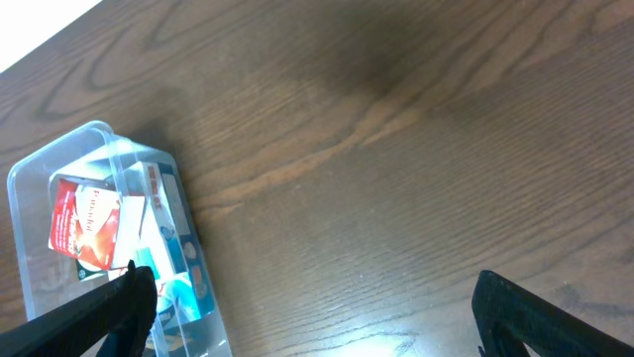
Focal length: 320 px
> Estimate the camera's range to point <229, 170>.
356 mm
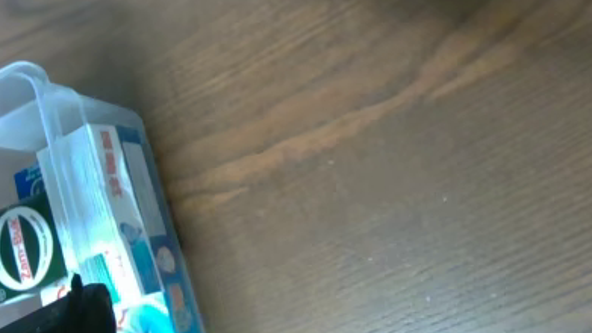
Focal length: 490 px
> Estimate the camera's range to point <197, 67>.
378 mm
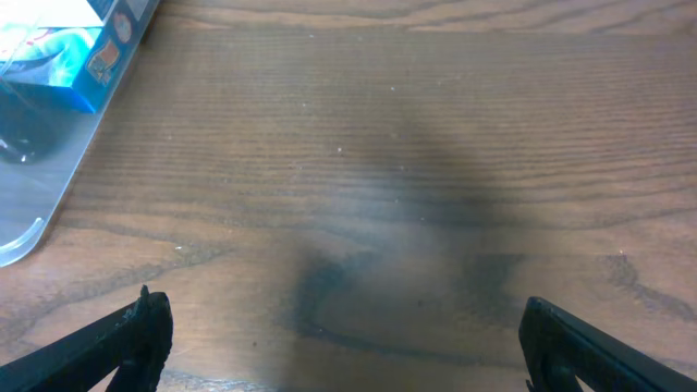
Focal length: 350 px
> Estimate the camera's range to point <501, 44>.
266 mm
